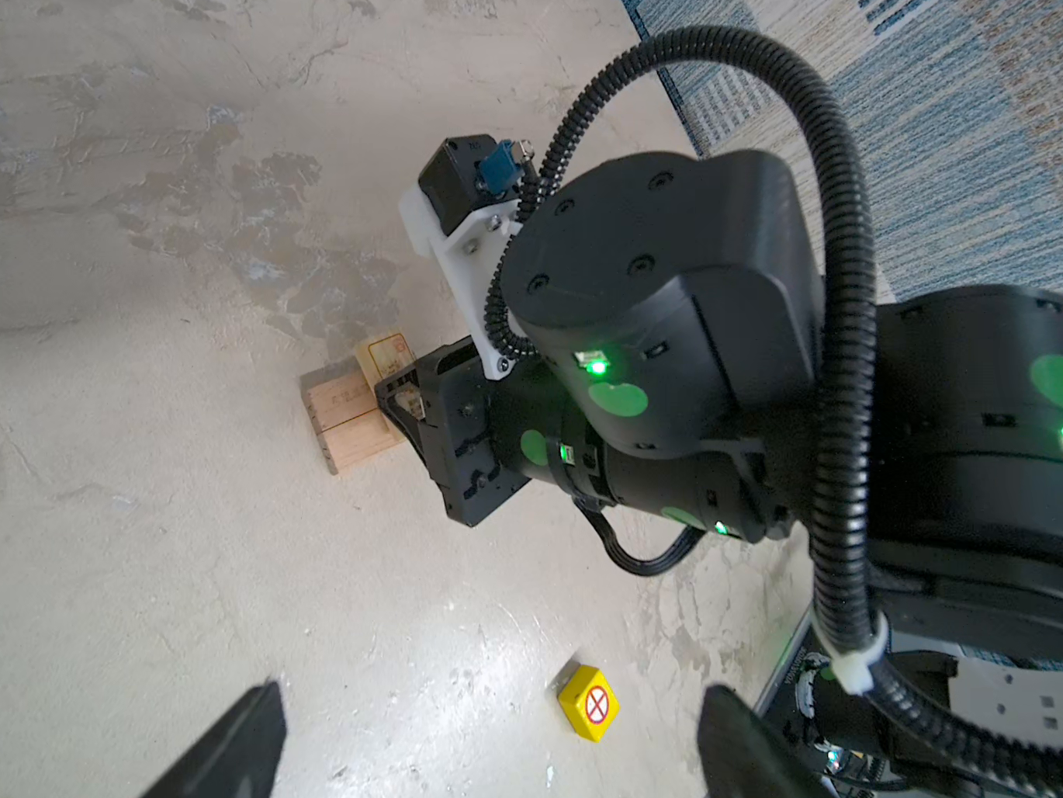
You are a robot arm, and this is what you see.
What's the grasp width for the yellow cube near [591, 706]? I need it in metres. Roughly is fine.
0.04

Depth to the yellow cube near [591, 706], please. I need it in metres. Roughly is fine.
0.34

